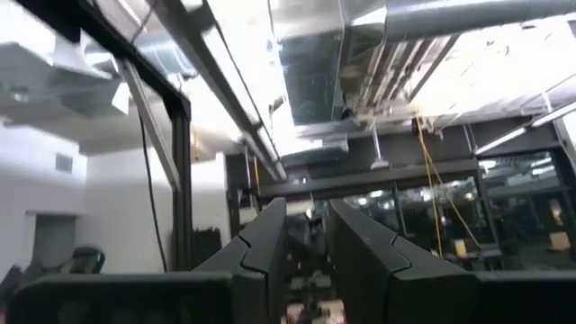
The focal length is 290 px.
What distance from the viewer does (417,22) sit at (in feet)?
6.11

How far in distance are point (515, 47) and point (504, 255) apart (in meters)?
2.70

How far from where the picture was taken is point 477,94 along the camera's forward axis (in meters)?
3.96

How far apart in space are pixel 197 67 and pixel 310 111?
1636mm

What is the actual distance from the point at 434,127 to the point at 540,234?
2.05m

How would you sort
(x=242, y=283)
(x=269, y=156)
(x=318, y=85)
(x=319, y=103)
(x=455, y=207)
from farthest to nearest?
(x=455, y=207)
(x=269, y=156)
(x=319, y=103)
(x=318, y=85)
(x=242, y=283)

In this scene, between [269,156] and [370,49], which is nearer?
[370,49]

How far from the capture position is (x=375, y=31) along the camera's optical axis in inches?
72.50

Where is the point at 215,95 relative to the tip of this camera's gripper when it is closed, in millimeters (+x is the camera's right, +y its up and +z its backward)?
(-452, 423, -1728)

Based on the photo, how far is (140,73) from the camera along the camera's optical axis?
59.2cm

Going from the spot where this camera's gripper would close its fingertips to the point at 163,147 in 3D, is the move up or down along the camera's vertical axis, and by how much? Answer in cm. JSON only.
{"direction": "up", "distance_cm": 4.8}

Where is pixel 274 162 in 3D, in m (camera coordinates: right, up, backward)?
(-0.141, -0.026, -3.724)

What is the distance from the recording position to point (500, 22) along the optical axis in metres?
1.88

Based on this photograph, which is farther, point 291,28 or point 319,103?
point 319,103

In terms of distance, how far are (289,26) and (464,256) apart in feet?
13.31

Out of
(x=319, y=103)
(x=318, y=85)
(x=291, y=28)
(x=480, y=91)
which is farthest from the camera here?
(x=480, y=91)

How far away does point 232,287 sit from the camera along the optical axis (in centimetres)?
3.5

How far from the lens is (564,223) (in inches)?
152.95

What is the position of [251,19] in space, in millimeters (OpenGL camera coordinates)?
(-216, 884, -1828)

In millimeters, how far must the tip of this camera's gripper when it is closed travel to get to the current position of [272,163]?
3600

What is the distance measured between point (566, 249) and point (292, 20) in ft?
14.28

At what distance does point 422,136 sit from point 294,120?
2.79 m

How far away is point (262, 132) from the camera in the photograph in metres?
2.68

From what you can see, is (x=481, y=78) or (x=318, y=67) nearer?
(x=318, y=67)

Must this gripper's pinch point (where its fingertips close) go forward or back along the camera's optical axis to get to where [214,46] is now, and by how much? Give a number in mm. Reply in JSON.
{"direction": "forward", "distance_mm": 1243}

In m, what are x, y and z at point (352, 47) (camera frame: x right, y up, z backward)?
(0.447, 0.763, -1.970)

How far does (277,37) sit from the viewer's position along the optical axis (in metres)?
1.79
